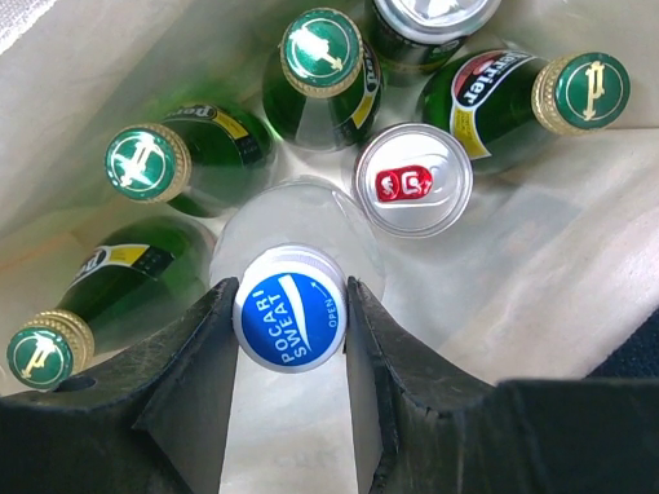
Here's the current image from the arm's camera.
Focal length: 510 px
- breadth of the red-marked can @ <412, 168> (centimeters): 5.2
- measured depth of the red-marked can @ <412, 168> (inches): 8.8
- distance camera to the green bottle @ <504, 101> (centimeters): 21.1
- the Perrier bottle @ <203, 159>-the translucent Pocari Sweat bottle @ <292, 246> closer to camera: translucent Pocari Sweat bottle
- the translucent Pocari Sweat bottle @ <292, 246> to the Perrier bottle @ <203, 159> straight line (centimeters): 9.6
